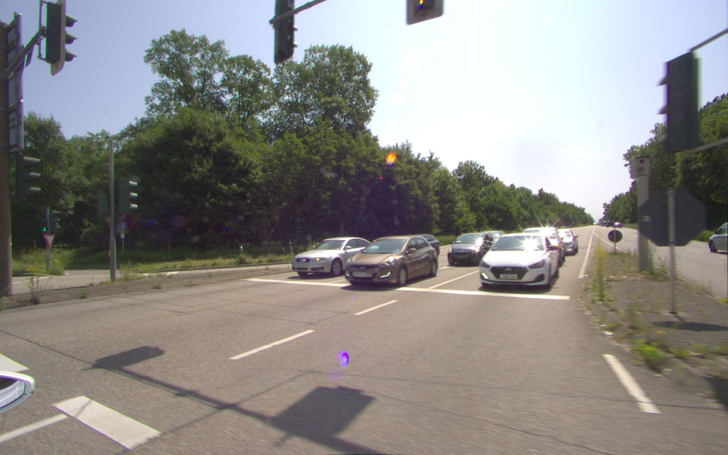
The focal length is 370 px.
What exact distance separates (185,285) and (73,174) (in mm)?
24095

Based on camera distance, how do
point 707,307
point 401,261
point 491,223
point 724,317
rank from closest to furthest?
1. point 724,317
2. point 707,307
3. point 401,261
4. point 491,223

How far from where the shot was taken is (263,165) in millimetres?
34139

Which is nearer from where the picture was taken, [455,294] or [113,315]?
[113,315]

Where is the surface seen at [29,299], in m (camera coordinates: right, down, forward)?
(-8.17, 1.52, 9.07)

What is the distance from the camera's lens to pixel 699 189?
41.4 m

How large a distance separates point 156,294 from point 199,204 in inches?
748

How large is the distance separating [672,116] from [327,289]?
8.35 meters

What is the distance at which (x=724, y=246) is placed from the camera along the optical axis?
20332mm

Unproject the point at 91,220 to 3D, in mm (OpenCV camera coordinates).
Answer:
(-24225, -1160, 33088)

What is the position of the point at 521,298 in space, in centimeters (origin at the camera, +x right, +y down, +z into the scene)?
(366, 142, 865)

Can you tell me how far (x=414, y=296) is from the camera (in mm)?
9329

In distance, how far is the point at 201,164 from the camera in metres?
28.4

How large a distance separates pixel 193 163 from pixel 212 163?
1.38m

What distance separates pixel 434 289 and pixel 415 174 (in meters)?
26.4

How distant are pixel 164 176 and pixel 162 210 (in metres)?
2.38

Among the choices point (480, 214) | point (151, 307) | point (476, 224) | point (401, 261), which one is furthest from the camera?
point (480, 214)

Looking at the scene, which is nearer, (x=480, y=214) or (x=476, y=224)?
(x=476, y=224)

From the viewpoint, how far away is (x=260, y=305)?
28.2ft

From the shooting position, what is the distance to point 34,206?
26979 millimetres

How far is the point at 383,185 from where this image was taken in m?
33.6

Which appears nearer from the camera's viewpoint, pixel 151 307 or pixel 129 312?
pixel 129 312

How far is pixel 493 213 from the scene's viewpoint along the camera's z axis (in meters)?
75.5
